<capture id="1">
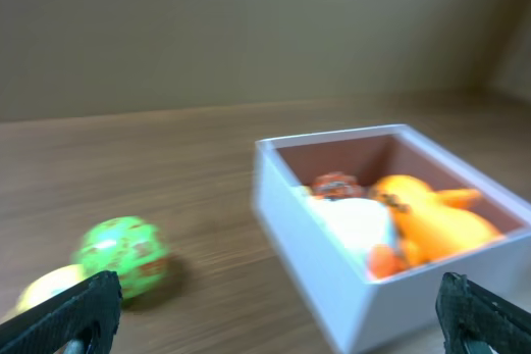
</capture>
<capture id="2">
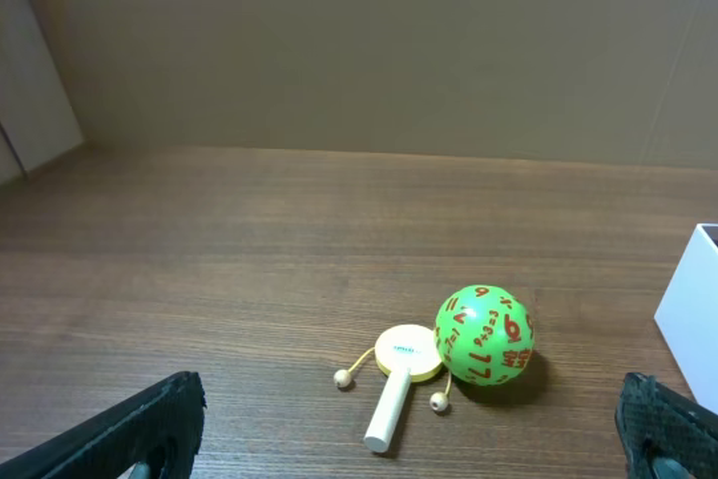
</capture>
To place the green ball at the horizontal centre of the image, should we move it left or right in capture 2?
left
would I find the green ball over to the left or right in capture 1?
left
